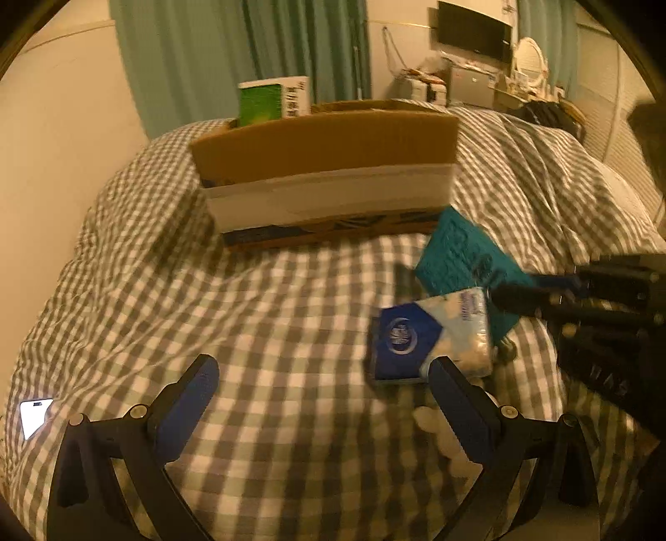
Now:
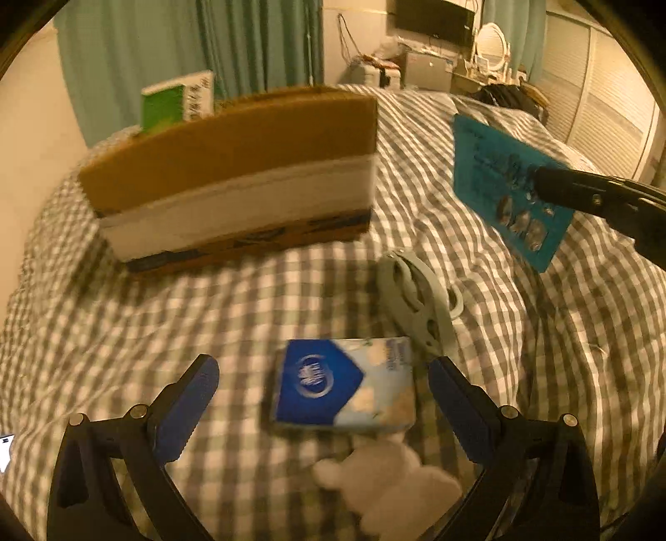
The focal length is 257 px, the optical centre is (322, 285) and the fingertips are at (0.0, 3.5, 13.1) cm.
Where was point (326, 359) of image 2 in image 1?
[411, 320]
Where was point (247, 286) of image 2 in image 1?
[349, 262]
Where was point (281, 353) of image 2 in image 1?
[377, 320]
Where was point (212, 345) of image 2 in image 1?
[323, 305]
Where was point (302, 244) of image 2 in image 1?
[392, 233]
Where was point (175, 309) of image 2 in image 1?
[280, 277]
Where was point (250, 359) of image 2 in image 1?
[359, 319]
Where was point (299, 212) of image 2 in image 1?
[395, 204]
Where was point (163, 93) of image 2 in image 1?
[259, 89]
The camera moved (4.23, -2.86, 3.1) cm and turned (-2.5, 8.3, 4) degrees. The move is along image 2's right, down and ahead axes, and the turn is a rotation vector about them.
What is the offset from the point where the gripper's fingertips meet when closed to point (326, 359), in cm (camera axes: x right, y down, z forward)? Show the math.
In image 1: (411, 320)
Lens distortion: too large to triangulate
Depth ~ 13.3 cm
Right of the camera ~ 0.2 cm
Down from the camera ~ 4.0 cm
From the fingertips = (right, down, depth) - fingertips = (0.2, 4.0, 13.3) - (0.0, 3.5, 13.1) = (0.2, 0.5, 0.2) cm
Between the fingers? yes
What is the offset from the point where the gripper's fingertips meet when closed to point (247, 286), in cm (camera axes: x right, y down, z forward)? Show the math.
In image 1: (349, 262)
Lens distortion: small
Without the rotation = (349, 262) rotated by (2.5, -8.3, -4) degrees = (310, 250)
Shift in x = 310 - 247 = 63 px
Pixels from centre = 310 - 322 = -12 px
Depth = (focal length * move right - pixels from centre * move ahead) / shift = (257 * 4.23 - (-12) * 3.1) / 63 = (1087.11 - (-37.2)) / 63 = 1124.31 / 63 = 17.8 cm
Right of the camera ~ -5.4 cm
Down from the camera ~ 0.1 cm
From the fingertips = (right, down, depth) - fingertips = (-5.4, 0.1, 17.8) - (0.0, 3.5, 13.1) = (-5.4, -3.4, 4.7) cm
Between the fingers? no
